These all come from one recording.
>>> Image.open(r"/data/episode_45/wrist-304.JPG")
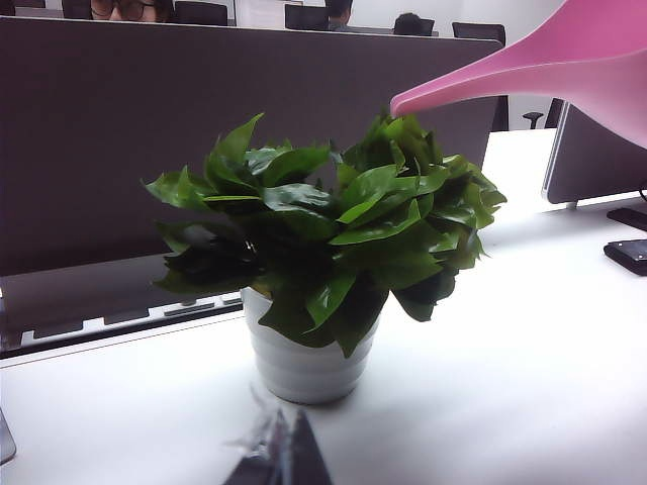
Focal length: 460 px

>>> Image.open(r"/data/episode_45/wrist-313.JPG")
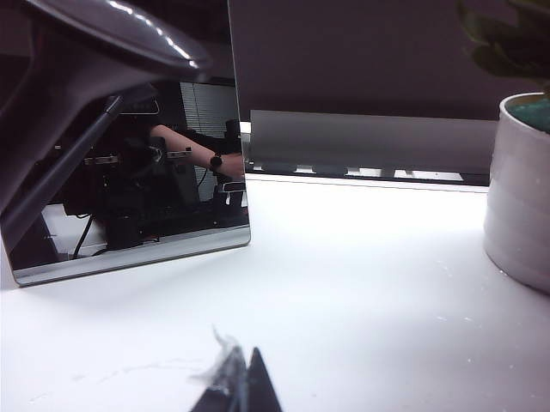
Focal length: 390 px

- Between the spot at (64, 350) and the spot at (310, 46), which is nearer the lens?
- Of the two, the spot at (310, 46) and the spot at (64, 350), the one nearest the camera is the spot at (64, 350).
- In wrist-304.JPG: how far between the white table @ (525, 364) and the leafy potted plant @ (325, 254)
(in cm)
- In the real scene, the white table @ (525, 364) and the leafy potted plant @ (325, 254) are separated by 35.3 centimeters, point to point.
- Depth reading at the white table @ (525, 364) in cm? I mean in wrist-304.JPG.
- From where the picture was taken, the white table @ (525, 364) is about 54.8 centimeters away.
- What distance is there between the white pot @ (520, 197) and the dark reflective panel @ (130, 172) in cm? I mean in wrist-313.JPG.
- distance from the white pot @ (520, 197) to the dark reflective panel @ (130, 172) is roughly 31.2 centimeters
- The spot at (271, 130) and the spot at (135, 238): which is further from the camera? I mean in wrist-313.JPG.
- When the spot at (271, 130) and the spot at (135, 238) are compared by camera distance, the farther is the spot at (271, 130).
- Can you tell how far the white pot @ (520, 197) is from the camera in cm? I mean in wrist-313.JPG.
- The depth of the white pot @ (520, 197) is 30.6 centimeters.
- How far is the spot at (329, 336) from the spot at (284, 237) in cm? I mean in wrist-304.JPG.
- The vector from the spot at (329, 336) to the spot at (284, 237) has a length of 8.5 centimeters.
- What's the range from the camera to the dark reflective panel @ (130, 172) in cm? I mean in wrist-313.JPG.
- The z-distance from the camera to the dark reflective panel @ (130, 172) is 32.3 centimeters.
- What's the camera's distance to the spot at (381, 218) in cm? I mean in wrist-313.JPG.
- The photo places the spot at (381, 218) at a depth of 42.2 centimeters.
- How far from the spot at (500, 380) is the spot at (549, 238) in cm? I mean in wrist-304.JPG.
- The distance from the spot at (549, 238) to the spot at (500, 380) is 47.2 centimeters.
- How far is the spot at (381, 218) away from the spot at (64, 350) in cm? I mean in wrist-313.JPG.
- Straight-line distance, the spot at (381, 218) to the spot at (64, 350): 31.2 centimeters.
